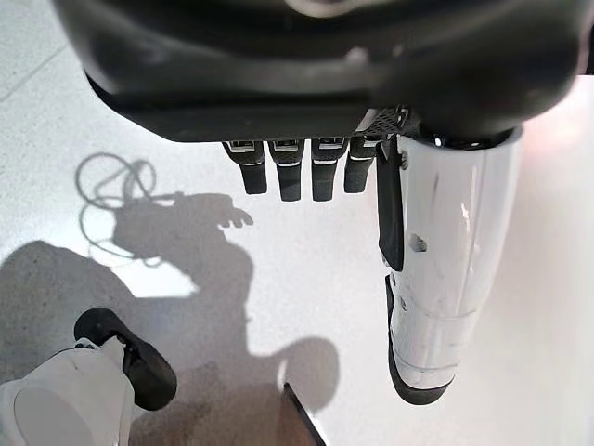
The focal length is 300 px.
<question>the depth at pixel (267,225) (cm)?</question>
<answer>Looks like 57 cm.</answer>
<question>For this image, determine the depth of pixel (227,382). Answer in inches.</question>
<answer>20 in, roughly.</answer>
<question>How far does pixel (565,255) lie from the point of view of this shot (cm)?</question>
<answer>107 cm.</answer>
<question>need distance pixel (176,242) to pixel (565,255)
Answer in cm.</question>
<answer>It comes to 128 cm.</answer>
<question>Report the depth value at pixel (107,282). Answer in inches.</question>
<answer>About 17 in from the camera.</answer>
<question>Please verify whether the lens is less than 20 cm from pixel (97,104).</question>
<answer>no</answer>
